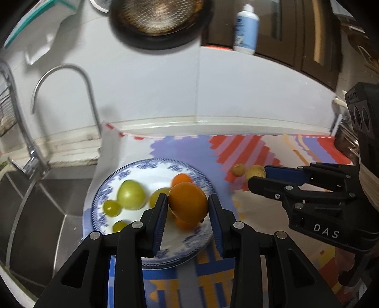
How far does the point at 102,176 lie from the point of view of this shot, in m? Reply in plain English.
In this image, the depth of the point at 102,176 is roughly 0.256 metres.
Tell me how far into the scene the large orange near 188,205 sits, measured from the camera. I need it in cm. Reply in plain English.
The range from the camera to the large orange near 188,205 is 11.1 centimetres.
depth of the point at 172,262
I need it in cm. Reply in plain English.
The point at 172,262 lies at roughly 14.8 centimetres from the camera.
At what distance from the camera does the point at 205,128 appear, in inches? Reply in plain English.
The point at 205,128 sits 15.6 inches from the camera.
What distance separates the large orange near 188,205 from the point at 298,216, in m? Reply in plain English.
Taking depth into account, the large orange near 188,205 and the point at 298,216 are 0.085 metres apart.
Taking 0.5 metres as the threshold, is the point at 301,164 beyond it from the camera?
No
